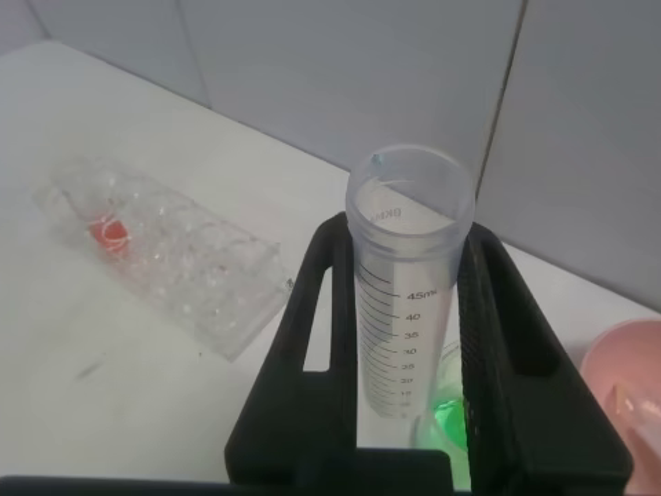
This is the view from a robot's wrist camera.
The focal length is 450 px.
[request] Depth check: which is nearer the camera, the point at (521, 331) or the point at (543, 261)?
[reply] The point at (521, 331).
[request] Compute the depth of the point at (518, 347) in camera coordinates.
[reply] Around 0.083 metres.
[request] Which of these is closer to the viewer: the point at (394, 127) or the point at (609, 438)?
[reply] The point at (609, 438).
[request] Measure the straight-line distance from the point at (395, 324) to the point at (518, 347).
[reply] Around 0.047 metres.
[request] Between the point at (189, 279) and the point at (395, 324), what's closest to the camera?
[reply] The point at (395, 324).
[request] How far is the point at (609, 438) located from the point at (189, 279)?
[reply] Around 0.428 metres.
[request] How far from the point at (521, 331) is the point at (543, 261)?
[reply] Around 0.403 metres.
